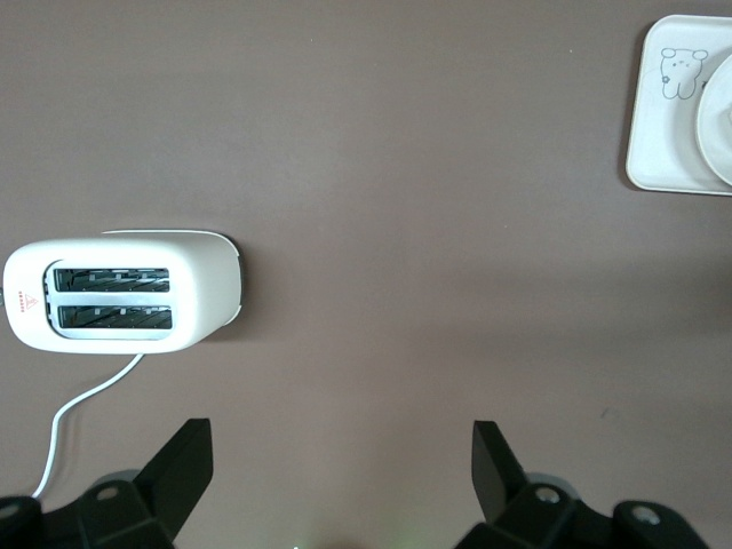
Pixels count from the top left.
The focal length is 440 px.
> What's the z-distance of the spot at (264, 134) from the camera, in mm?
603 millimetres
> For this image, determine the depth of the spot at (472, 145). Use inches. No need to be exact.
24 inches
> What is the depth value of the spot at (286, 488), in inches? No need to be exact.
27 inches
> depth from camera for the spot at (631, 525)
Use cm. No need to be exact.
9 centimetres
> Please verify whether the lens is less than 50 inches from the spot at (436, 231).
yep
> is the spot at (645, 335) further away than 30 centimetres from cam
yep
